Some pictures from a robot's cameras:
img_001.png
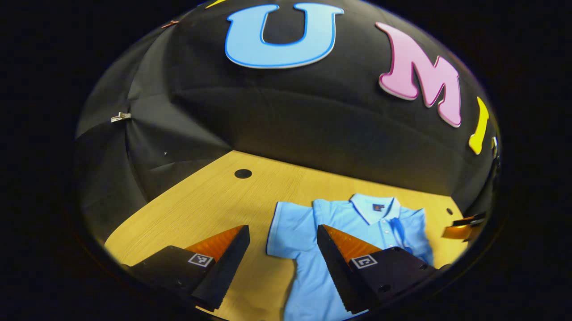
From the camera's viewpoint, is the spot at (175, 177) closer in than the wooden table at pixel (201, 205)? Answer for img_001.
No
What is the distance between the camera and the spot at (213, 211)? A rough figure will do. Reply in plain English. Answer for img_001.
That's 26 centimeters.
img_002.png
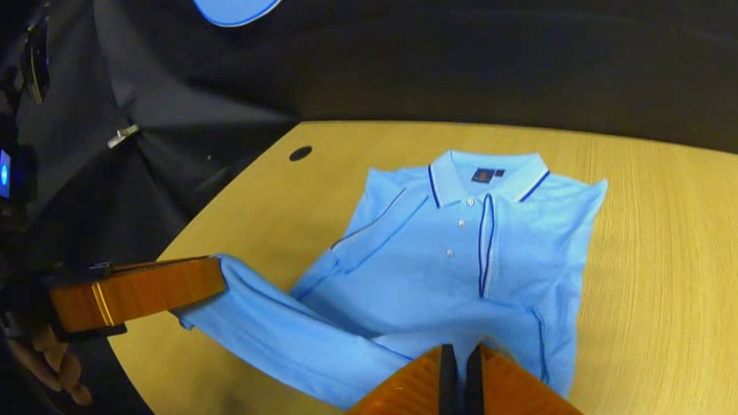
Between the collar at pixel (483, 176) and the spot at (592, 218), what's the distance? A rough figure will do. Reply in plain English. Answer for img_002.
About 18 centimeters.
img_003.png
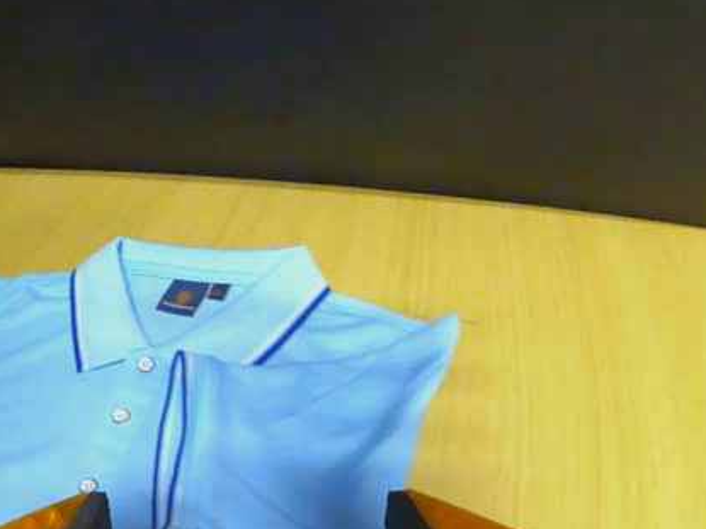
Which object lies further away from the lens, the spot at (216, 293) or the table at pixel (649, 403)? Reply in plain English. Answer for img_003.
The spot at (216, 293) is deeper.
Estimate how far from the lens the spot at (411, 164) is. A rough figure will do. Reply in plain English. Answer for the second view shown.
It's 52 centimeters away.
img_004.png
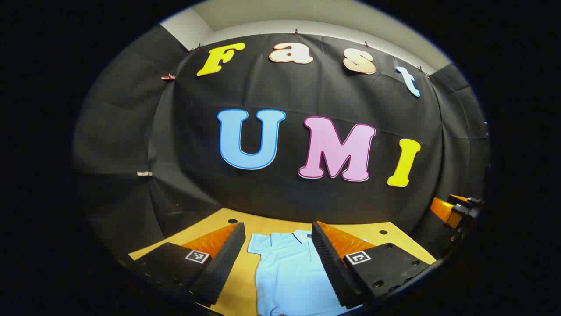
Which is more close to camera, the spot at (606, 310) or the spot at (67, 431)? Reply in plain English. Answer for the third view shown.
That's the spot at (67, 431).
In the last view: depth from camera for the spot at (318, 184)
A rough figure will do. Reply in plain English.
I'd say 63 centimeters.
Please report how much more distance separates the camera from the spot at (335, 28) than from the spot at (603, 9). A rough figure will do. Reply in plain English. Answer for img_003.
The gap is 4 centimeters.
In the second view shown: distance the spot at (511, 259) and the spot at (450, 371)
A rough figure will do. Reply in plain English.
Looks like 24 centimeters.
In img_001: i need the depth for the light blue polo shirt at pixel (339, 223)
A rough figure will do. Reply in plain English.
It's roughly 28 centimeters from the lens.
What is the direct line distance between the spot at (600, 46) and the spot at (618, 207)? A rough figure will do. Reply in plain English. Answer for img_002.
~24 centimeters
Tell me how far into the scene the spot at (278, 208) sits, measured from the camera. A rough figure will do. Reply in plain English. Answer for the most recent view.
About 69 centimeters from the camera.
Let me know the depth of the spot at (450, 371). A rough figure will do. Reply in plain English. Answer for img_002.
About 11 centimeters from the camera.
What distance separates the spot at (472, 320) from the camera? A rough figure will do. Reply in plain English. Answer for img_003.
Depth: 32 centimeters.
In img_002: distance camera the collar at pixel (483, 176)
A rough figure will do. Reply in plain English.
It's about 46 centimeters away.
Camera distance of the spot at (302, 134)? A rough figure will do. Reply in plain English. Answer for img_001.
It's 39 centimeters away.
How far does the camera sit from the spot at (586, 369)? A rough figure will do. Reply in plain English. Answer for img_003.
Around 28 centimeters.
